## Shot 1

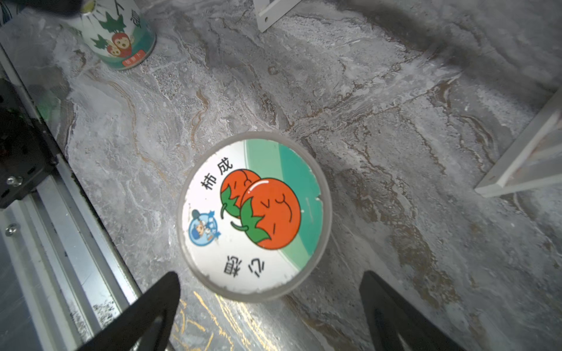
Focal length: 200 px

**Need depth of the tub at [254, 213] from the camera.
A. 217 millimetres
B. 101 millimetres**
B.

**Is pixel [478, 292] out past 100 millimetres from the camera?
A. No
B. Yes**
B.

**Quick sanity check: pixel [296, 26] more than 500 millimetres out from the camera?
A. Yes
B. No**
B.

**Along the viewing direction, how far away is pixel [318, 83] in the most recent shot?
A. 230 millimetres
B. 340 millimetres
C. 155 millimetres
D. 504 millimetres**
A.

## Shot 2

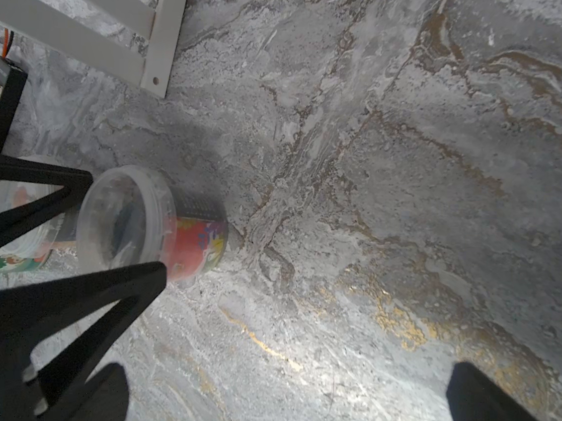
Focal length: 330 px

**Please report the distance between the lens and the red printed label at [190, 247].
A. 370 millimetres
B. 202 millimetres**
B.

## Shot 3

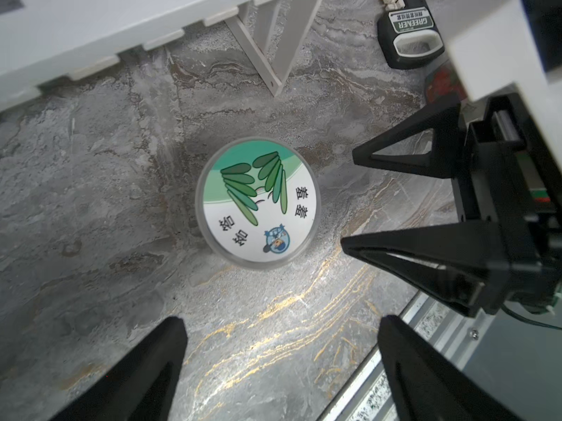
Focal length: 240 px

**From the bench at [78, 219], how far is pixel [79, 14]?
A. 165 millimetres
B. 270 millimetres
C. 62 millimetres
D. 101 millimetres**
A.

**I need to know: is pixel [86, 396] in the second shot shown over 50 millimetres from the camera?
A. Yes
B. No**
A.

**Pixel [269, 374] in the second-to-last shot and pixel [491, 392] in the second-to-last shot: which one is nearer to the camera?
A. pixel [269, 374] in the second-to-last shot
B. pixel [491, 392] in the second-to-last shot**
B.

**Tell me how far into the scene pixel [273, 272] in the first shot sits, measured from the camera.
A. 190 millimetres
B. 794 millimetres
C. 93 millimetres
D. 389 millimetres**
C.

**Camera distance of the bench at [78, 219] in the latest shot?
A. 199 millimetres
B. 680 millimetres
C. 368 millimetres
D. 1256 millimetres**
A.

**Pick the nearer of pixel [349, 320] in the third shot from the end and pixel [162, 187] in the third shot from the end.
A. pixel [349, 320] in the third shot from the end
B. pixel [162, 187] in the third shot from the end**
A.

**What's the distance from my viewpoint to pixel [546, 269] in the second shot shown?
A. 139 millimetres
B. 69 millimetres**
A.

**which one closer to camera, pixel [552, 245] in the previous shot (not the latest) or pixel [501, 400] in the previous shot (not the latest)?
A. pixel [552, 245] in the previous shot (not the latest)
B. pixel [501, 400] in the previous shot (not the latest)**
B.

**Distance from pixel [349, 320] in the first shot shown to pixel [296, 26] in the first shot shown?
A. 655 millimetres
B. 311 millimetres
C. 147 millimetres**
B.

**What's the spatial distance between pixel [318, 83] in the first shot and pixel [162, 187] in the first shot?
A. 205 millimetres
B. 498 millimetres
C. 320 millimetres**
A.

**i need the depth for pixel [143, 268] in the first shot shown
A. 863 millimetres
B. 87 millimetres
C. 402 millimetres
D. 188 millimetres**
D.

